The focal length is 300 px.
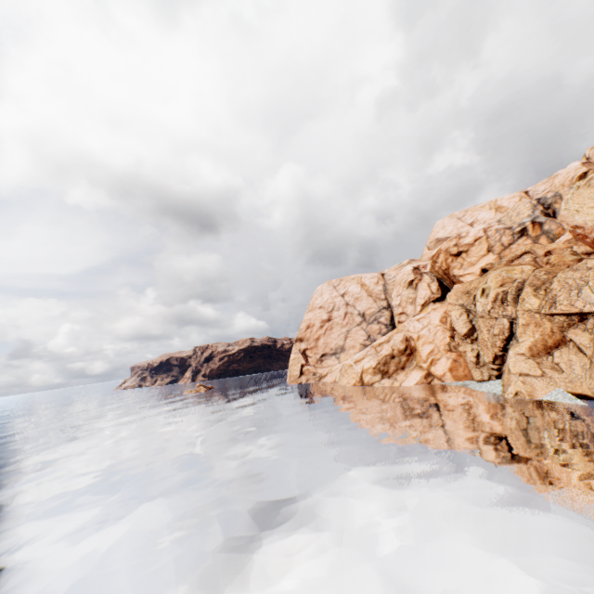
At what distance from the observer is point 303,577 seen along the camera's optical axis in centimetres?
1045

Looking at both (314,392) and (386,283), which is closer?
(314,392)

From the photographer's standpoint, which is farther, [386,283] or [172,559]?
[386,283]

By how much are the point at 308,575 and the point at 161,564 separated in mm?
6331

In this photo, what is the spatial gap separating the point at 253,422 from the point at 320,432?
1092 centimetres

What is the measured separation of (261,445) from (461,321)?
99.0 feet

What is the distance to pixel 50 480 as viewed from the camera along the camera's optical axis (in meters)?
24.7

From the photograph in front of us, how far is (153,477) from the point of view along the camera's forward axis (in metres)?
22.0

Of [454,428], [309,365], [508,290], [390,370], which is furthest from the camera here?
[309,365]

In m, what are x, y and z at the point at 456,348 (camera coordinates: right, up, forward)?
(25.52, -8.26, 47.62)

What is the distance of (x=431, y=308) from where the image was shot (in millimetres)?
57688

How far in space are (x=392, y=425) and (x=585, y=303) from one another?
2477 centimetres

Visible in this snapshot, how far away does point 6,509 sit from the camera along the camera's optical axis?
19953mm

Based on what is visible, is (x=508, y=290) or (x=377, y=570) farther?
(x=508, y=290)

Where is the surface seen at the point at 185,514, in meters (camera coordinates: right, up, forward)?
(-6.00, -11.68, 15.94)

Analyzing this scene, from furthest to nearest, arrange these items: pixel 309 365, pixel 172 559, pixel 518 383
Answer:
pixel 309 365 → pixel 518 383 → pixel 172 559

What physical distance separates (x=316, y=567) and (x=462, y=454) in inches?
490

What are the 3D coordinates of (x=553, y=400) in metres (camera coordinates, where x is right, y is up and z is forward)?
(24.03, -9.69, 27.81)

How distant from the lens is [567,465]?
15.7 metres

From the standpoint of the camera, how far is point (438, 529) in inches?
473

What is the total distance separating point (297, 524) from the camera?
13664 mm

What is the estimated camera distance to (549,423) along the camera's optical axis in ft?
72.5

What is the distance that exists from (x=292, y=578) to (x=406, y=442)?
14.5 meters
